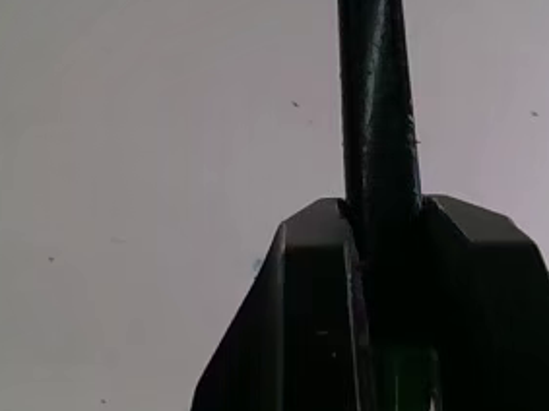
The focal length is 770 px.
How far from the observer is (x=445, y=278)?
8.0 centimetres

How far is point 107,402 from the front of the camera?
154 millimetres

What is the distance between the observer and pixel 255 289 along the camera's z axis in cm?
7.4

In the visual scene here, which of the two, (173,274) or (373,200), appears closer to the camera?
(373,200)

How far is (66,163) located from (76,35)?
0.04m

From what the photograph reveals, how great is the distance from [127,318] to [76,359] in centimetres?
1.4

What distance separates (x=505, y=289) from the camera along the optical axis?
71 millimetres

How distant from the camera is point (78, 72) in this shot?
0.601 feet

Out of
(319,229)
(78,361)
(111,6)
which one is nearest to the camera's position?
(319,229)

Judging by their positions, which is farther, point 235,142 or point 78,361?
point 235,142

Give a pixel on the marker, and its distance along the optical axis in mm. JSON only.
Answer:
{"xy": [373, 37], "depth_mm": 99}

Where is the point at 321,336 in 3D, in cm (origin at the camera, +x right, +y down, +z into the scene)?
(0.4, 1.1, 6.6)

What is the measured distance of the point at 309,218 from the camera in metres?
0.09

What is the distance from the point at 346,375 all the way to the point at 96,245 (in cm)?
11.3

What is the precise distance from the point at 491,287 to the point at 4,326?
0.359ft

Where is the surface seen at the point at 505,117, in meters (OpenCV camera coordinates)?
(0.077, -0.030, 0.255)

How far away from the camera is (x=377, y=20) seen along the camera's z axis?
100 mm

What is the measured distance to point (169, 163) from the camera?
185mm
